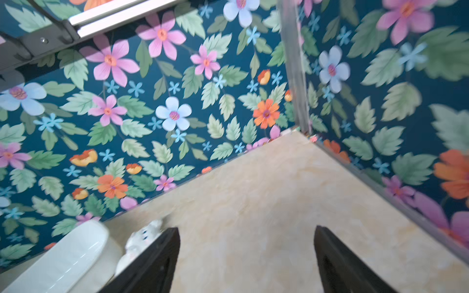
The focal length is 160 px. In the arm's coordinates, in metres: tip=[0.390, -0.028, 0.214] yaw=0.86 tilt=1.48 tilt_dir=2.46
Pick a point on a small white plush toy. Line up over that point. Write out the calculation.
Small white plush toy: pixel (142, 238)
Where the gripper would land: below the image
Error right in the image ≈ -0.274 m
Error up in the image ≈ 0.137 m
Image right, in the arm's axes = (cos(yaw), sin(yaw)) = (cos(0.86), sin(0.86)) = (0.652, 0.758)
Image up, in the arm's axes = (-sin(yaw), cos(yaw)) = (-0.758, 0.652)
Move = error right × image right + error up × image up = -0.274 × (0.652, 0.758) + 0.137 × (-0.758, 0.652) = (-0.282, -0.118) m
New position = tip + move = (0.390, -0.028) + (-0.282, -0.118) = (0.108, -0.146) m
Distance to move = √((-0.282)² + (-0.118)²) = 0.306 m
Lined up before moving (within 0.02 m)? 0.306 ≥ 0.02, so no
